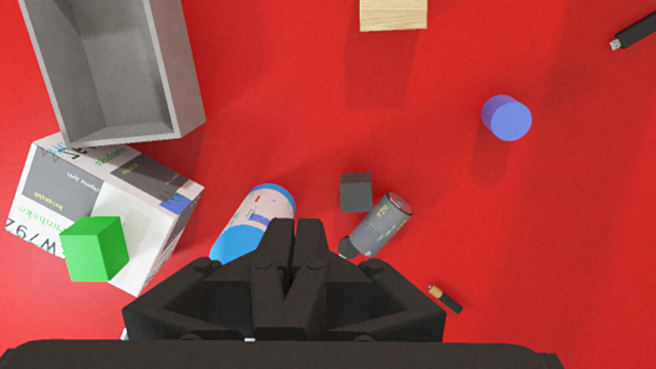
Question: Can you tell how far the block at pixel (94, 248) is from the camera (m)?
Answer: 0.375 m

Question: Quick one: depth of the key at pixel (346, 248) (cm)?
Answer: 47.9 cm

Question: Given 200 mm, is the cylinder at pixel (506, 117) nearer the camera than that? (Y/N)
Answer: N

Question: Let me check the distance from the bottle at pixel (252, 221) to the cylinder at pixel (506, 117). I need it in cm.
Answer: 23.2 cm

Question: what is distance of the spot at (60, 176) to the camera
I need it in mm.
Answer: 395 mm

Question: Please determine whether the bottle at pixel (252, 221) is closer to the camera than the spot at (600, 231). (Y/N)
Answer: Y

